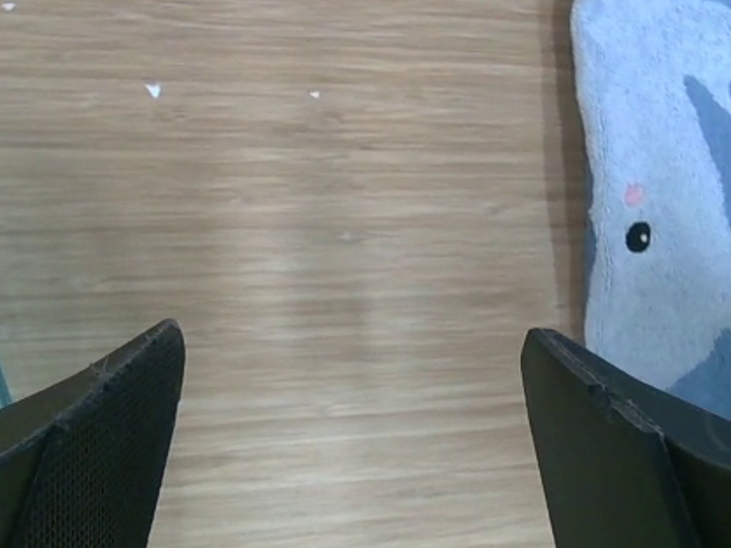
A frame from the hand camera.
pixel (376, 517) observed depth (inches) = 11.6
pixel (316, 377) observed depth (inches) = 11.5
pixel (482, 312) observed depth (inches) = 12.1
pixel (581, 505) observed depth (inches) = 4.5
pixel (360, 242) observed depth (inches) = 11.6
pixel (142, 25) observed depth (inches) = 11.0
